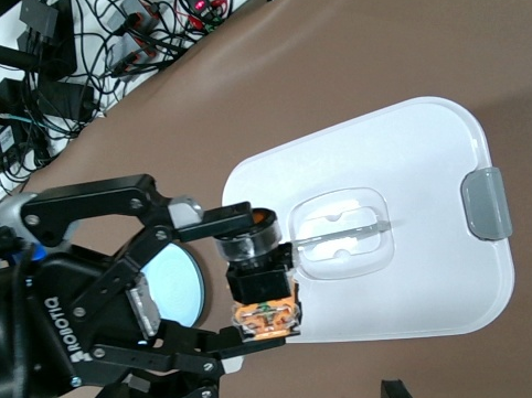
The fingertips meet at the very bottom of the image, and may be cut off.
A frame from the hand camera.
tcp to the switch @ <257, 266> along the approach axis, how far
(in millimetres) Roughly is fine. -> 60 mm.
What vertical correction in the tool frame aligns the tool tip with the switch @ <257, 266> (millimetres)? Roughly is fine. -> Up by 37 mm.
